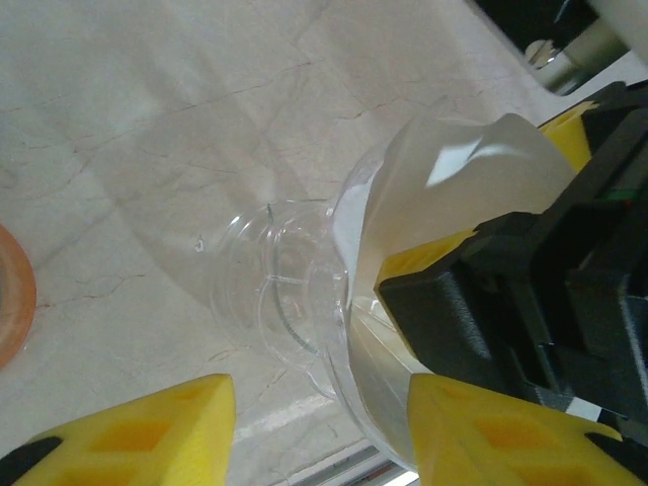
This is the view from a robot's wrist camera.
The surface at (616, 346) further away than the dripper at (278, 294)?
no
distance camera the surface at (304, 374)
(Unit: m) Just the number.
0.272
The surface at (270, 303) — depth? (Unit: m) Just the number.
0.268
